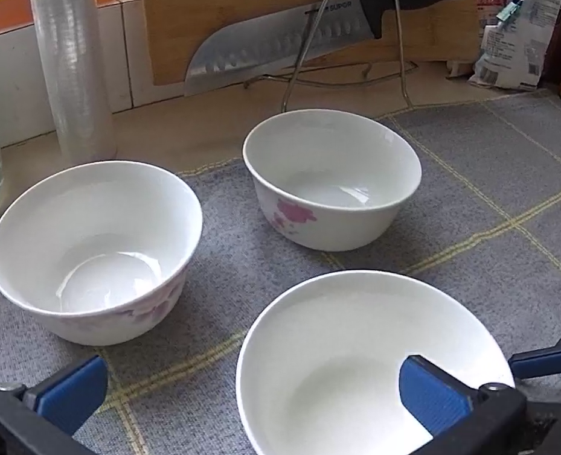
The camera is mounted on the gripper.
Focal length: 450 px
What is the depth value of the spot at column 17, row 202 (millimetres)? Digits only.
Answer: 217
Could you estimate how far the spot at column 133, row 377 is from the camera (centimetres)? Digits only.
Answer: 20.6
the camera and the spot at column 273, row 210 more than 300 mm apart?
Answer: No
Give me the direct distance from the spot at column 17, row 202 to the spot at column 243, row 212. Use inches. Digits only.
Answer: 5.6
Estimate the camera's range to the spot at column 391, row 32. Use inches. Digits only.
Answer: 15.3
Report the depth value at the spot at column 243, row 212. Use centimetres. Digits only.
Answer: 29.6
